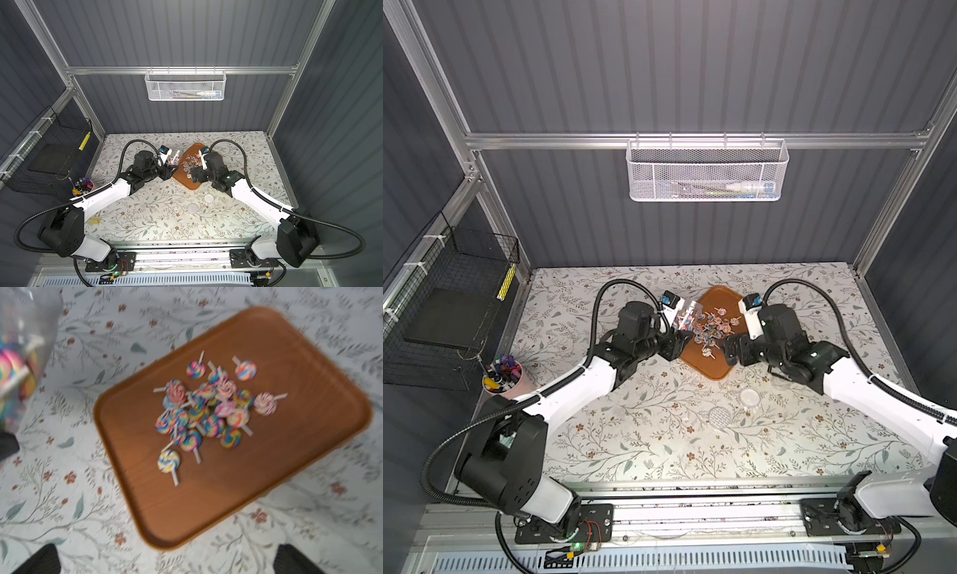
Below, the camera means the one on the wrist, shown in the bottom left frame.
depth from camera for the spot at column 219, row 288
Use meters. Tell me briefly.
Close to 0.386 m.

Less than 0.1 m from the camera: is that where the flowered tabletop seen at column 380, row 545 is? (yes/no)
No

0.6 m: is the tray seen at column 275, row 477 farther than that from the camera? (yes/no)
No

